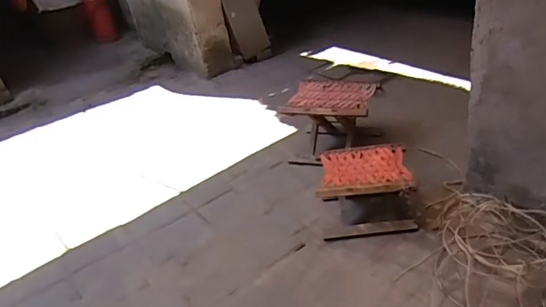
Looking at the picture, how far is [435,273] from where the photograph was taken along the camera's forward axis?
1.211 m

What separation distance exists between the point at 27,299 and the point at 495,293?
1291 mm

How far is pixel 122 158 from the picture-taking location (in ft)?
6.986

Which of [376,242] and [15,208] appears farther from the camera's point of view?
[15,208]

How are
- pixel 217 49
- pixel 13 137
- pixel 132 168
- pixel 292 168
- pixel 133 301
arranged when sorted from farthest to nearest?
1. pixel 217 49
2. pixel 13 137
3. pixel 132 168
4. pixel 292 168
5. pixel 133 301

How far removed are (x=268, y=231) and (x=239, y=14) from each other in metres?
1.667

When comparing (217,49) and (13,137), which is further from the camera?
(217,49)

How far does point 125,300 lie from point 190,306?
0.678ft

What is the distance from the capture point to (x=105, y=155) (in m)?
2.178

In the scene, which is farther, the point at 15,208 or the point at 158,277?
the point at 15,208

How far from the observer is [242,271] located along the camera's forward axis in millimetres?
1350

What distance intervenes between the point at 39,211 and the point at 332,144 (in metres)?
1.130

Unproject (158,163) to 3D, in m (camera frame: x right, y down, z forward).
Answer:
(-0.474, 0.044, 2.044)

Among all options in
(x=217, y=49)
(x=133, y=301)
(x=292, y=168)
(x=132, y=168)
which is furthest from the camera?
(x=217, y=49)

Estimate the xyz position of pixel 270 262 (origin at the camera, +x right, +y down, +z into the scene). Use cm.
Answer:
(-0.3, 32.0, 136.5)

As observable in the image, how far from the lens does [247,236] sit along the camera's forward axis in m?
1.496

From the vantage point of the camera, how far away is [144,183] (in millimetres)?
1899

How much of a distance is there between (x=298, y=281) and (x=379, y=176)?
37.5cm

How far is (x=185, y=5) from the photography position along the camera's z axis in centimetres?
260.1

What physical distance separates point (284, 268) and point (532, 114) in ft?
2.609

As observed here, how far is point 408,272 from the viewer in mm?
1252

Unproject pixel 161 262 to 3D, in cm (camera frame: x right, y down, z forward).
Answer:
(-33.3, 33.2, 146.8)

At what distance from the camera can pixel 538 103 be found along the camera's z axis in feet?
3.656
